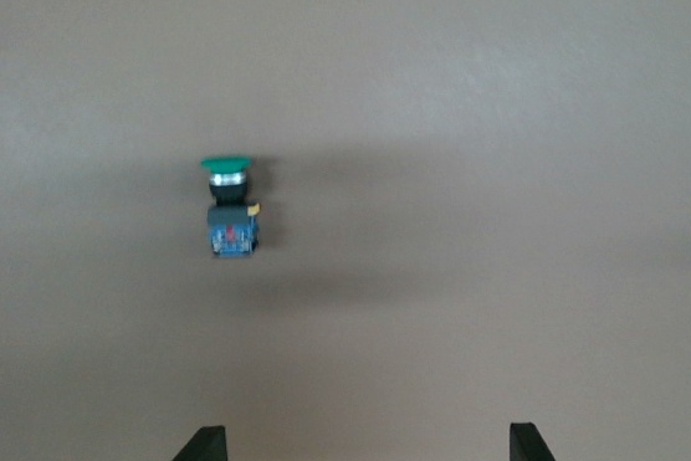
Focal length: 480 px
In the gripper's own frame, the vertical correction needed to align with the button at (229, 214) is 6.8 cm up.
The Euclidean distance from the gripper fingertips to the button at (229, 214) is 27.2 cm.
